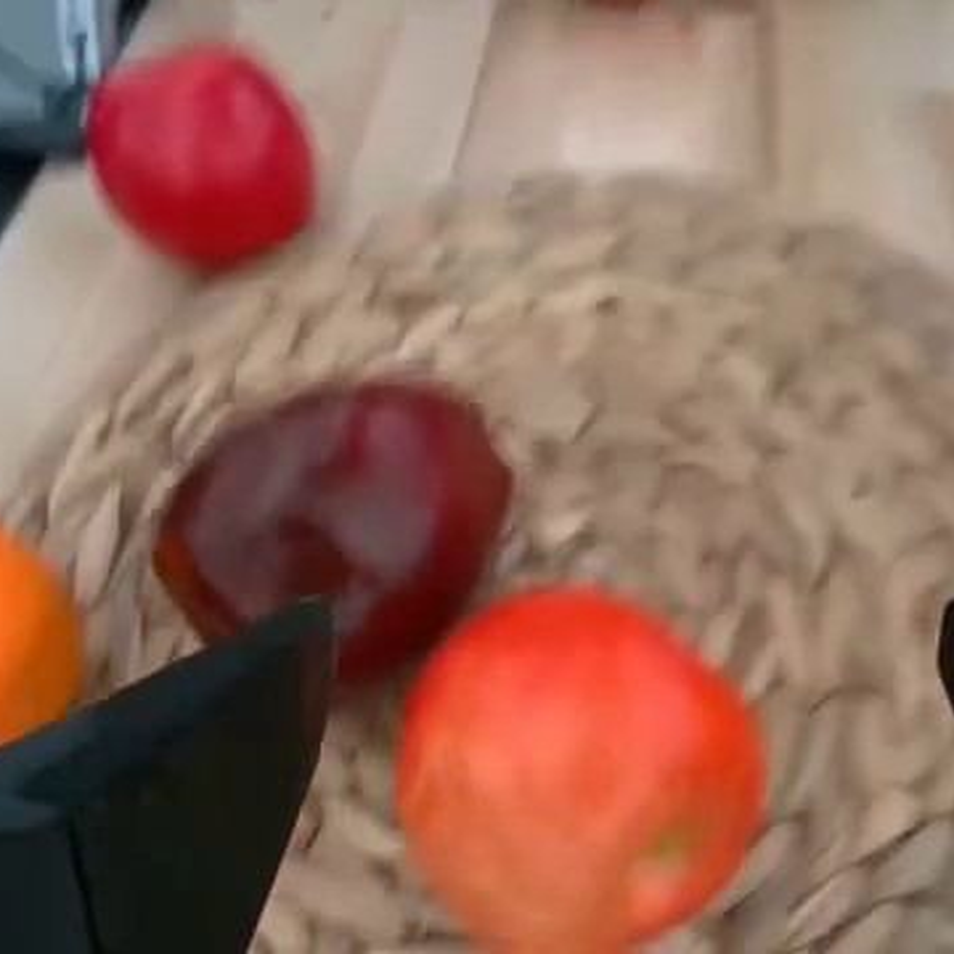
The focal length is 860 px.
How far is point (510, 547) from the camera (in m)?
0.257
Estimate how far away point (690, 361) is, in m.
0.289
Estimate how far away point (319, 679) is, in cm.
9.9
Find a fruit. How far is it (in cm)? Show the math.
Pixel: (584, 743)
Edge pixels: (439, 646), (698, 905)
Size in pixels = √((698 - 439)² + (905 - 646)²) = 366 px
Real size ≈ 7.0 cm
Depth = focal length · real size / size in pixels = 860 · 7.0 / 366 = 16.4 cm
